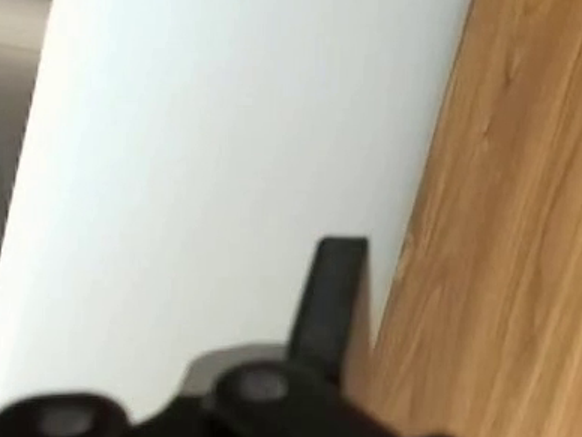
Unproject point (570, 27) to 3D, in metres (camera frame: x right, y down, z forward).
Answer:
(0.198, -0.135, 0.754)

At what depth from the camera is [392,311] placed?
38.59 inches

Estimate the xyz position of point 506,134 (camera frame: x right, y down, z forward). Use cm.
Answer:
(16.5, -6.4, 82.6)

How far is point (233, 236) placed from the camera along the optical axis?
0.96m

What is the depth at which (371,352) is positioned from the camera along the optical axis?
3.317 ft

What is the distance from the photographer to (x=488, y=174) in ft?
2.77

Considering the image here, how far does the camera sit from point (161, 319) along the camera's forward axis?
978 mm

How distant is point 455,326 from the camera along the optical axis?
86.9cm

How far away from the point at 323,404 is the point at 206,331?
2.886 ft

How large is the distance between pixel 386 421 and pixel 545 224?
28.5 centimetres

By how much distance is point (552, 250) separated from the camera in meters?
0.75

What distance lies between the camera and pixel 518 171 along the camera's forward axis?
2.641 feet

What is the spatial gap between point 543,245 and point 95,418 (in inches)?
26.59

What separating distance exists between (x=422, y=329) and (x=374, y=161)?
0.15 m

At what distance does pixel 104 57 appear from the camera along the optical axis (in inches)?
35.23

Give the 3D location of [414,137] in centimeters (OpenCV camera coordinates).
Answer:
(10.8, -7.1, 95.2)
